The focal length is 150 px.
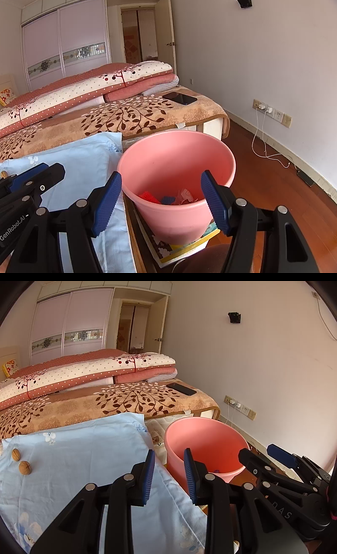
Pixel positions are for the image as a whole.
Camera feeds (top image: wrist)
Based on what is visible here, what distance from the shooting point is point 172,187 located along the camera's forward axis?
43.1cm

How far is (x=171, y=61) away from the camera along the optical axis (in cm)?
257.6

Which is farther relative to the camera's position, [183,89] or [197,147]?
[183,89]

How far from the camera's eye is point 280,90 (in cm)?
89.2

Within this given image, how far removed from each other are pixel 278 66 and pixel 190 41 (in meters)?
1.438

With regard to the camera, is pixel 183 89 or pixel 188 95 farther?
pixel 183 89

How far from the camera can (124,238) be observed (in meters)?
0.173

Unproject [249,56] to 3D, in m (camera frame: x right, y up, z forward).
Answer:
(0.736, 0.713, 1.070)

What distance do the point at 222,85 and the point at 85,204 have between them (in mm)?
1771

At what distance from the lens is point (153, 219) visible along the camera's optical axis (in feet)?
0.763

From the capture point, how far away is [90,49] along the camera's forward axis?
200.3cm

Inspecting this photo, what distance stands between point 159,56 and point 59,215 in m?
3.562

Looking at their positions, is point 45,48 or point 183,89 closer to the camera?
point 183,89

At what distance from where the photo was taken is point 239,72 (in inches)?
50.09

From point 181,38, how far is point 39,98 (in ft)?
7.376

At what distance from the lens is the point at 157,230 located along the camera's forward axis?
10.89 inches

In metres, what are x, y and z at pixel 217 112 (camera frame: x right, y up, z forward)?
(0.182, 0.088, 0.542)

